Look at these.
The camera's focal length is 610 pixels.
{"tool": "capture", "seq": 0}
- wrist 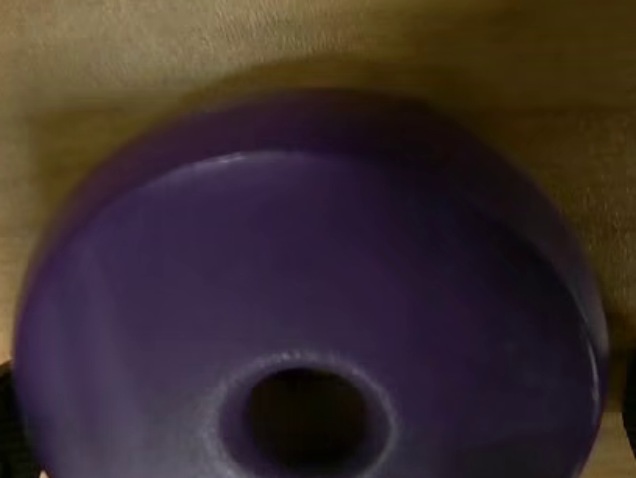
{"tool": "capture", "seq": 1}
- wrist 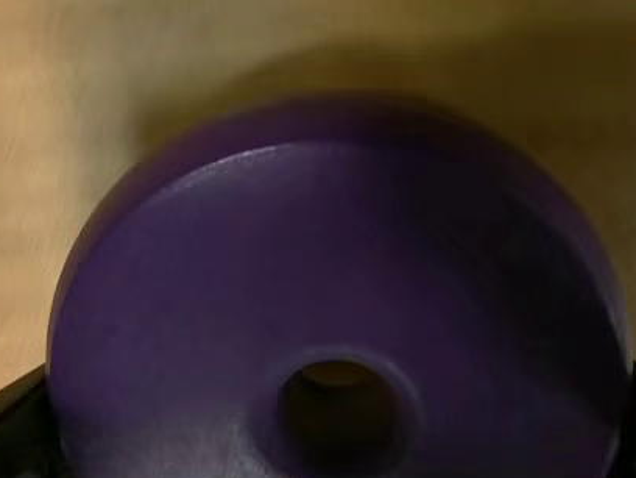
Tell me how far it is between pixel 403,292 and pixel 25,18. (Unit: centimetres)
about 6.5 cm

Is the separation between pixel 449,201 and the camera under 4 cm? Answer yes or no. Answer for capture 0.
no

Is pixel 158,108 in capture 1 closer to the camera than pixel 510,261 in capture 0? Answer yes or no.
no

